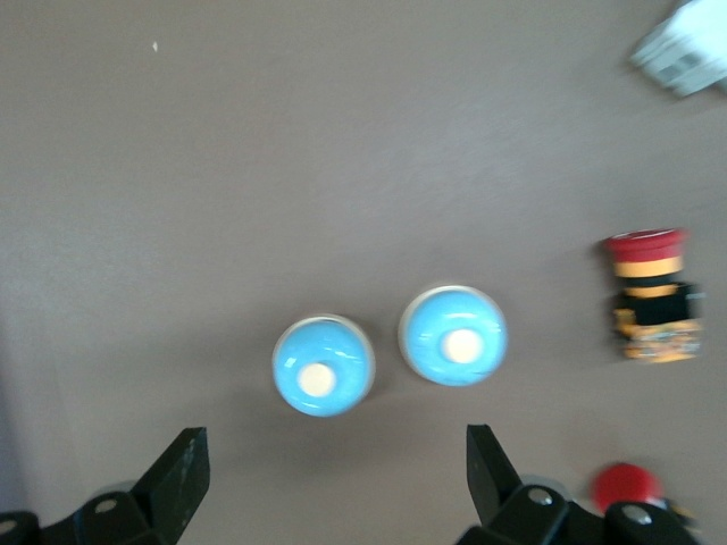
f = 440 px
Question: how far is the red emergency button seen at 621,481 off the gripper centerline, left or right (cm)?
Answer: Close to 17.2 cm right.

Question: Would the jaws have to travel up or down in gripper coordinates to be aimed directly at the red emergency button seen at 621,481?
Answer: Move down.

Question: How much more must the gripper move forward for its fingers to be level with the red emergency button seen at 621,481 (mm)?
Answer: The red emergency button seen at 621,481: 98 mm.

